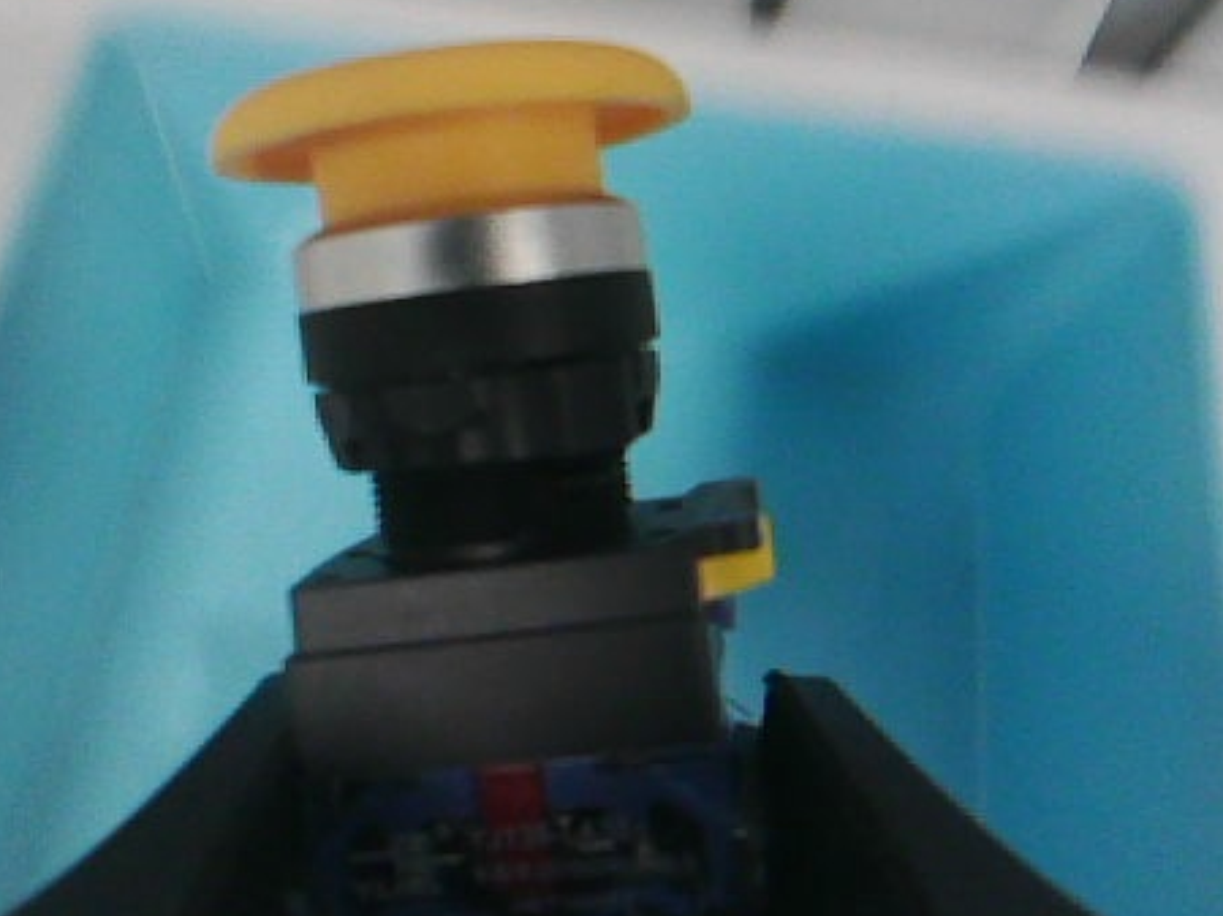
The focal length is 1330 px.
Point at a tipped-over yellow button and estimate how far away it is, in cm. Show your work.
Position in the image: (493, 126)
Opposite edges: (213, 159), (685, 103)
Size in pixels = √((685 - 213)² + (159 - 103)²) = 475 px
Physical size ≈ 4.0 cm
Depth = focal length × physical size / size in pixels = 1330 × 4.0 / 475 = 11.2 cm
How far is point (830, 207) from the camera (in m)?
0.314
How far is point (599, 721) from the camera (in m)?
0.098
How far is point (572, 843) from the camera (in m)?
0.098
